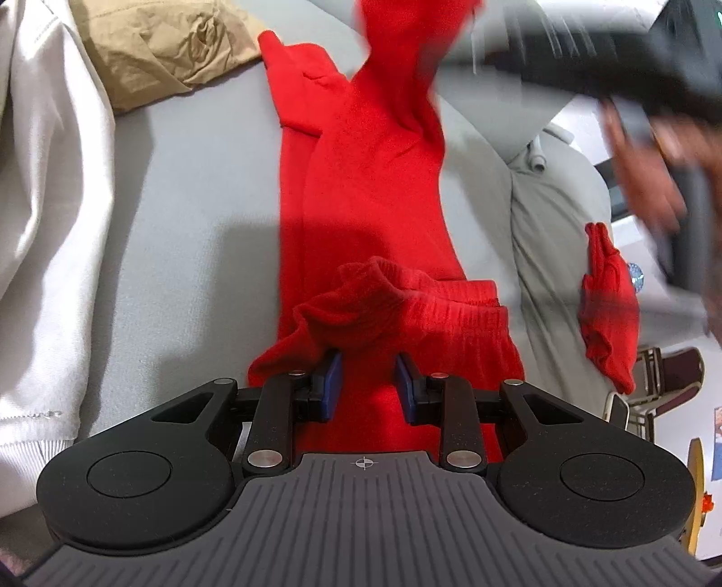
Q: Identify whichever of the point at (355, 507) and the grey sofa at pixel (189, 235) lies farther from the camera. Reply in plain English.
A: For the point at (355, 507) versus the grey sofa at pixel (189, 235), the deeper object is the grey sofa at pixel (189, 235).
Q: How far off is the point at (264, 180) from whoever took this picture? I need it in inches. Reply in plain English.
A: In camera coordinates, the point at (264, 180) has a depth of 7.3 in.
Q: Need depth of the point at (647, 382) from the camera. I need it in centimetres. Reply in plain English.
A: The point at (647, 382) is at a depth of 187.5 cm.
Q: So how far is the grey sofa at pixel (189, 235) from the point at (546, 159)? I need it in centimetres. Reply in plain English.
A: The real-world distance between the grey sofa at pixel (189, 235) and the point at (546, 159) is approximately 61.8 cm.
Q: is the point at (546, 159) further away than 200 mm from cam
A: Yes
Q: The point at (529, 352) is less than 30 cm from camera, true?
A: No
